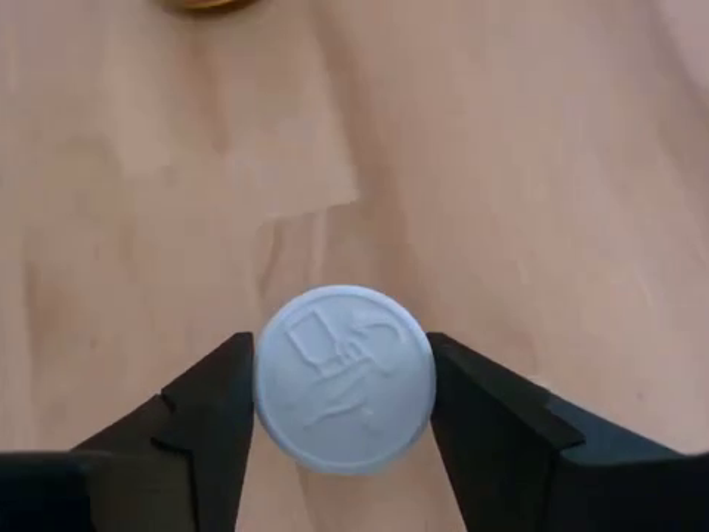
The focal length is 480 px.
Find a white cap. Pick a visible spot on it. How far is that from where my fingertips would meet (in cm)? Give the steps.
Where the fingertips would meet: pixel (345, 350), depth: about 10.9 cm
White cap: pixel (343, 367), depth: about 9.7 cm
Ahead = object depth - fingertip depth = 9.7 - 10.9 = -1.2 cm
Right of the fingertips: about -0.2 cm
Down from the fingertips: about 0.1 cm
Total distance = sqrt(ahead^2 + right^2 + down^2) = sqrt((-1.2)^2 + (-0.2)^2 + 0.1^2) = 1.2 cm
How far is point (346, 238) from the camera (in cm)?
18.6
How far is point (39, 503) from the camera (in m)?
0.036
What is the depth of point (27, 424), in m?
0.181
